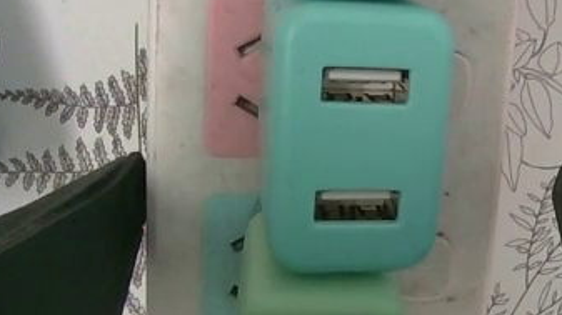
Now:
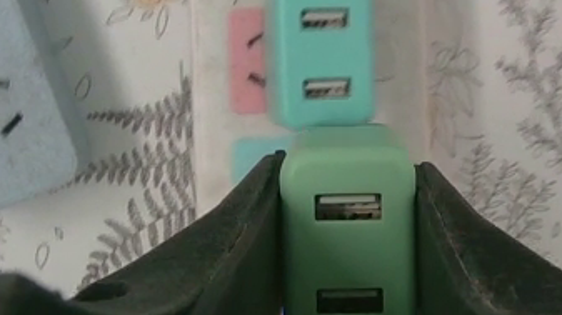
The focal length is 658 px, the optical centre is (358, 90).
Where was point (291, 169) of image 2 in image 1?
moved
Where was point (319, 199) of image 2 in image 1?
moved
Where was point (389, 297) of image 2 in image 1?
moved
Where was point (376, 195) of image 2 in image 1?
moved
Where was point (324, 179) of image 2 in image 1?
moved
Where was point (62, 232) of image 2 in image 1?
out of view
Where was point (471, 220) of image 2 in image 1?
on the gripper
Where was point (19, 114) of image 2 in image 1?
out of view
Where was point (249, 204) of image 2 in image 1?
on the gripper
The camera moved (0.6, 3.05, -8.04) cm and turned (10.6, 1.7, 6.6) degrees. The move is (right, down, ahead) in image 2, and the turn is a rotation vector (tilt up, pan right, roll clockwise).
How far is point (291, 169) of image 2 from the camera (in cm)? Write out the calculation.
In image 1: it moved, so can't triangulate
Depth ≈ 12.1 cm
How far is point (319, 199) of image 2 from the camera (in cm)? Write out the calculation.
In image 1: it moved, so can't triangulate
Depth ≈ 12.1 cm
